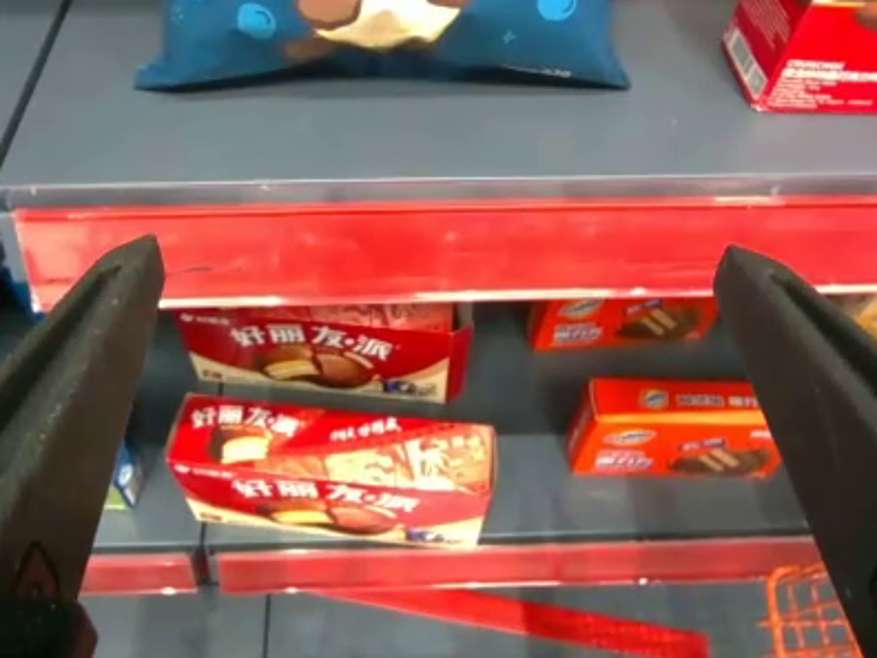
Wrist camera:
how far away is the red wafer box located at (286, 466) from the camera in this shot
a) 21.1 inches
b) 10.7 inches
a

